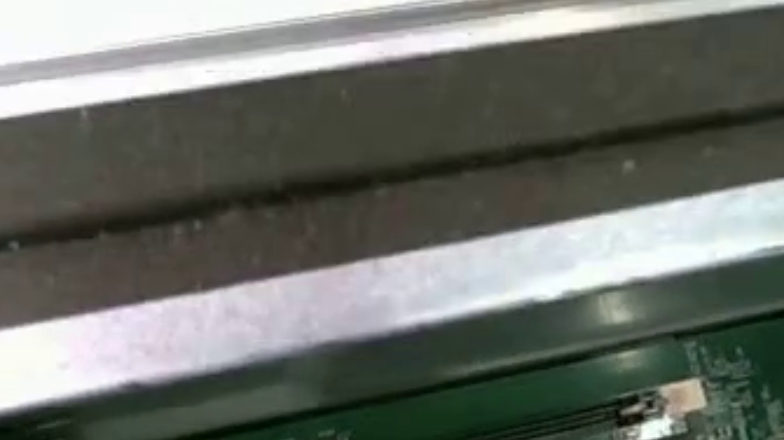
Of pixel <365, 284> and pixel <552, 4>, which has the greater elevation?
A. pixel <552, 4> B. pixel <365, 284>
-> B
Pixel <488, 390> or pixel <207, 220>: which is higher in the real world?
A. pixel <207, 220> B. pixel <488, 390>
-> A
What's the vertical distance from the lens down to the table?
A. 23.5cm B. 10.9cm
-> A
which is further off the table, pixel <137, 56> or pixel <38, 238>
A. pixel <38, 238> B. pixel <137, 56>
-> A
